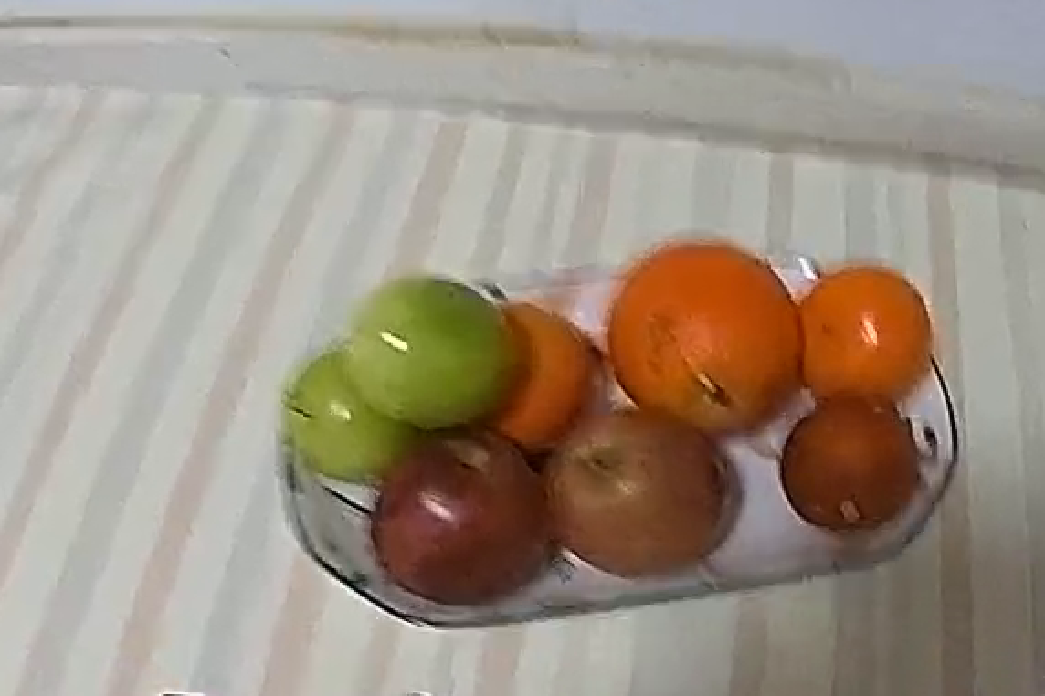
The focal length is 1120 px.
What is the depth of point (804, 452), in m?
0.42
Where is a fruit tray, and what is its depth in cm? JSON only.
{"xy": [768, 547], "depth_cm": 44.1}
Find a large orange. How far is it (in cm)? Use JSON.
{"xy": [706, 333], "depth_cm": 42.0}
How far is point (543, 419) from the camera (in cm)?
43.1
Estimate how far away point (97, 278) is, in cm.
52.1
